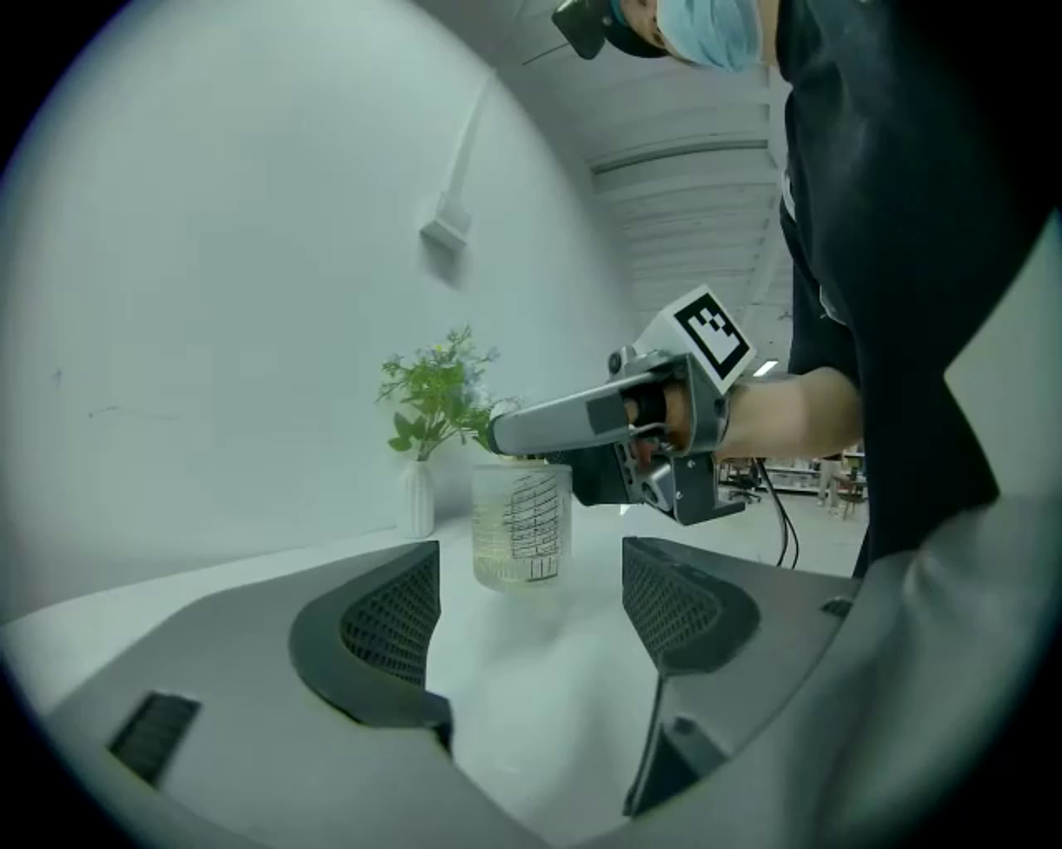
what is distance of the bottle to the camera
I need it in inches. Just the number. 5.5
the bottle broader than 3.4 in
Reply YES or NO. NO
